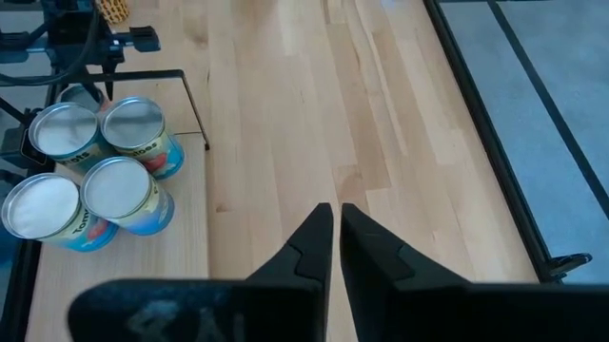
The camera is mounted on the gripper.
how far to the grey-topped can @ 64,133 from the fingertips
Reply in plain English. The gap between the jaw tips and the grey-topped can @ 64,133 is about 0.365 m.
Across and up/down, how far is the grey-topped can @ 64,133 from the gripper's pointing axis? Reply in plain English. Aligning the claw with the grey-topped can @ 64,133 in the end effector's frame takes 0.278 m left and 0.024 m down.
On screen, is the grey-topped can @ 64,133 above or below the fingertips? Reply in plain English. The grey-topped can @ 64,133 appears above the fingertips in the image.
